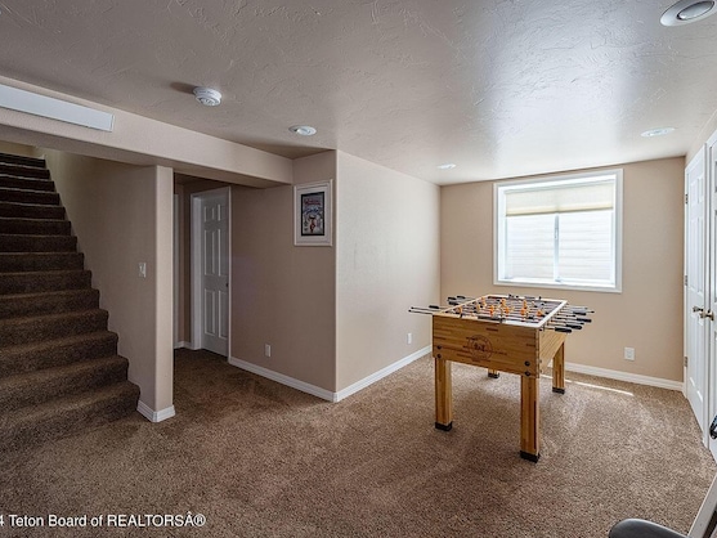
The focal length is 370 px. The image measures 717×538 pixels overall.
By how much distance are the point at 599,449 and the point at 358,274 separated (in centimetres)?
230

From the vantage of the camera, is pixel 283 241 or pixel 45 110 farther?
pixel 283 241

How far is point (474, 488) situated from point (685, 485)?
47.7 inches

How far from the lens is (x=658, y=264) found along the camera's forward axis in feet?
11.5

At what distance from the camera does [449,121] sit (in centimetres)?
253

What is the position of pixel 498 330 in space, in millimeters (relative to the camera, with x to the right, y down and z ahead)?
(956, 415, 2486)

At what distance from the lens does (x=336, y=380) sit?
10.9ft

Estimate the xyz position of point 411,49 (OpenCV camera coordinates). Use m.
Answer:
(0.24, -0.97, 1.64)

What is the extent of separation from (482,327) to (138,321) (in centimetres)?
278

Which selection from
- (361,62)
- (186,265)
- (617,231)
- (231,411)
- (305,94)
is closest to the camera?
(361,62)

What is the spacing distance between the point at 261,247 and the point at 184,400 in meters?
1.61

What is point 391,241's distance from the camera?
13.4 feet

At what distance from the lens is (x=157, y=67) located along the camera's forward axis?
1839 millimetres

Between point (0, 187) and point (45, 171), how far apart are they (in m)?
0.57

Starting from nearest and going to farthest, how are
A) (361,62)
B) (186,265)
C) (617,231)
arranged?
(361,62)
(617,231)
(186,265)

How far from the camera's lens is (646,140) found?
9.52ft

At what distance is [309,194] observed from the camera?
3477 mm

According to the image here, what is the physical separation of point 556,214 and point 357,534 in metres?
3.79

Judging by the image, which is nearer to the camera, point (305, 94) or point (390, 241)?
point (305, 94)

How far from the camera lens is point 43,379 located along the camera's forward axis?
2.86 metres

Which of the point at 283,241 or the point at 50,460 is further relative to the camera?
the point at 283,241

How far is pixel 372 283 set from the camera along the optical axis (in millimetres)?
3786

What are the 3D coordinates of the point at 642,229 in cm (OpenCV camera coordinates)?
(281, -39, 358)
